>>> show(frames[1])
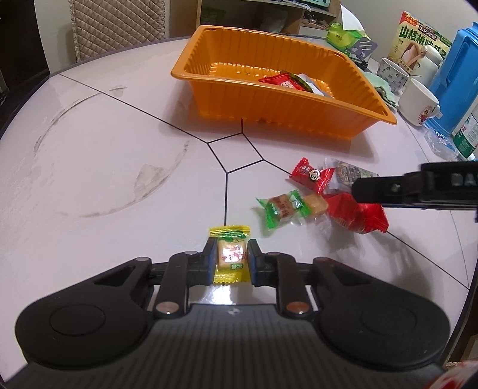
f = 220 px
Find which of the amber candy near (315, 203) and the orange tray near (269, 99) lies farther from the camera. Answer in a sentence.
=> The orange tray sits farther back.
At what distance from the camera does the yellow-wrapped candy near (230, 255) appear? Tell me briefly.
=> About 15 cm.
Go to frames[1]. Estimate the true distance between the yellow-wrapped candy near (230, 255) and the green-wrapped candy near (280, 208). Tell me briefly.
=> Looks like 6 cm.
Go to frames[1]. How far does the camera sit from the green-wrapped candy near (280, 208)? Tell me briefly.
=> Approximately 18 cm.
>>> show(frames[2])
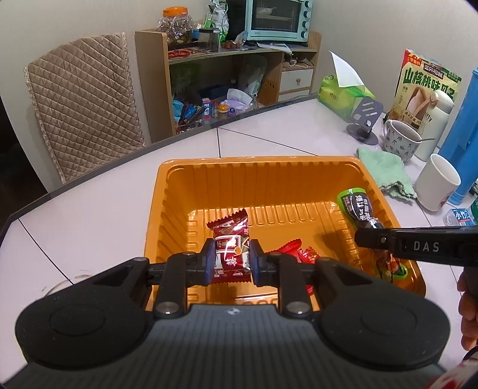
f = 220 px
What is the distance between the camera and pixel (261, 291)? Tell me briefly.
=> Depth: 22 cm.
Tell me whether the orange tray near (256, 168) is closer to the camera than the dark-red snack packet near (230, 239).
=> No
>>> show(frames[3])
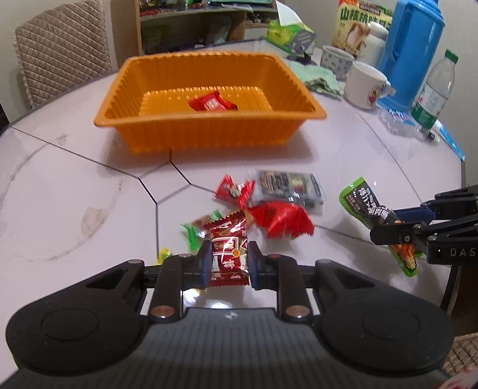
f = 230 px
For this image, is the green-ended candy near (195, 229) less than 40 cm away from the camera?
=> Yes
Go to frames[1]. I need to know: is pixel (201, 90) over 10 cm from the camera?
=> Yes
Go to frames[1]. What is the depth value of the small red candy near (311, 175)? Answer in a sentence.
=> It's 21 cm away.
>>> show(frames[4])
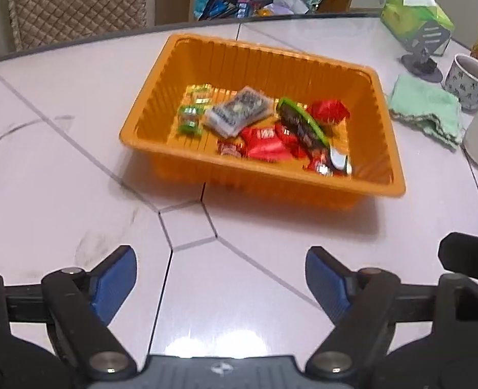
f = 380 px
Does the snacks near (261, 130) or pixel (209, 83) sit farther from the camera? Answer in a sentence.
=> It's pixel (209, 83).
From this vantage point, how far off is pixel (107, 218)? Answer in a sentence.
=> It's roughly 36 cm from the lens.
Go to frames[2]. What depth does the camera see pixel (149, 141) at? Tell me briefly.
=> Depth: 122 cm.
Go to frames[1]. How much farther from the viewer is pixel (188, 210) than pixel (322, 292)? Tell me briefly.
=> About 12 cm.
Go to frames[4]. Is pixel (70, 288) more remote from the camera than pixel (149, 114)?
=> No
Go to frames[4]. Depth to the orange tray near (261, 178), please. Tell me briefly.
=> 37 cm or so.
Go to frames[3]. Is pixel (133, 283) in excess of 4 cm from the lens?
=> Yes
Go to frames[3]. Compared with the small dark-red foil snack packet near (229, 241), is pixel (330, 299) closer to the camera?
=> Yes
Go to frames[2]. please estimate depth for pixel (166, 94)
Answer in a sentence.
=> The camera is 76 cm from pixel (166, 94).
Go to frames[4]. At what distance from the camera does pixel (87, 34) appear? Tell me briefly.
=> Maybe 106 cm.
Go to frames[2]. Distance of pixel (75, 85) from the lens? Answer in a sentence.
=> That's 63 cm.
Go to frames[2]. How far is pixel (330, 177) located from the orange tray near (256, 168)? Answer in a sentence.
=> It comes to 11 cm.
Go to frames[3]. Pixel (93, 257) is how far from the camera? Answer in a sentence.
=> It's about 19 cm away.
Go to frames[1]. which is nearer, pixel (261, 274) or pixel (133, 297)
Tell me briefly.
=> Looks like pixel (133, 297).
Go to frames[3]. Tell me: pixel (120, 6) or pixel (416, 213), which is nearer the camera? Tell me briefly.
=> Closer: pixel (416, 213)
